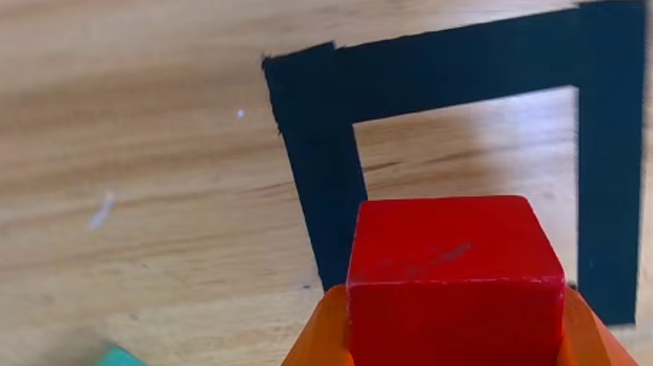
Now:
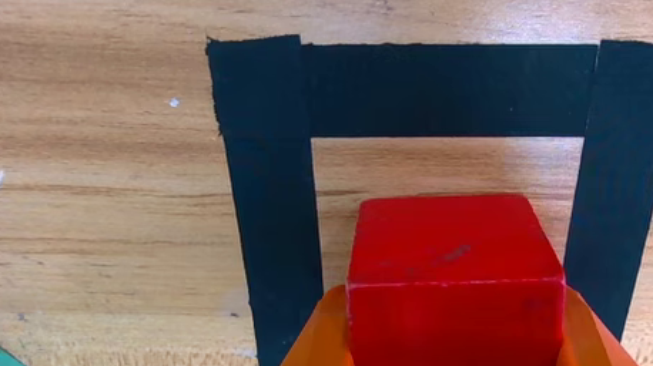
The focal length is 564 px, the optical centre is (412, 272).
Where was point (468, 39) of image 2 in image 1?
[468, 21]
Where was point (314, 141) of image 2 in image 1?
[355, 126]
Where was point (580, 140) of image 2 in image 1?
[574, 89]
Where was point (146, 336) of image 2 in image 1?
[236, 318]
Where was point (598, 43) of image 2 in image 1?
[575, 6]
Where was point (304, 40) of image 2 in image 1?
[337, 45]
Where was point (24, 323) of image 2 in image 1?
[136, 322]
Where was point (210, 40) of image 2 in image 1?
[264, 57]
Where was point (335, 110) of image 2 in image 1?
[370, 97]
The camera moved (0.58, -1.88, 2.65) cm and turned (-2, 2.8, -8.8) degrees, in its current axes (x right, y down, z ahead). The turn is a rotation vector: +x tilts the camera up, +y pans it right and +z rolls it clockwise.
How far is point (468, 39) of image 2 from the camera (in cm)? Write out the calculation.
Match in image 1: (468, 21)
Lens distortion: small
Without the rotation = (468, 21) rotated by (2, -2.8, 8.8) degrees = (481, 8)
Shift in y = 8 − 39 = -31 px
Pixels from centre = 8 − 272 = -264 px
Depth = (focal length × move down − pixels from centre × move ahead) / shift = (564 × (-1.88) − (-264) × 2.65) / (-31) = (-1060.32 − (-699.6)) / (-31) = -360.72 / (-31) = 11.6 cm
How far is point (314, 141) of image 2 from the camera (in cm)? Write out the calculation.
Match in image 1: (355, 126)
Lens distortion: small
Without the rotation = (355, 126) rotated by (2, -2.8, 8.8) degrees = (351, 95)
Shift in y = 95 − 141 = -46 px
Pixels from centre = 95 − 272 = -177 px
Depth = (focal length × move down − pixels from centre × move ahead) / shift = (564 × (-1.88) − (-177) × 2.65) / (-46) = (-1060.32 − (-469.05)) / (-46) = -591.27 / (-46) = 12.9 cm
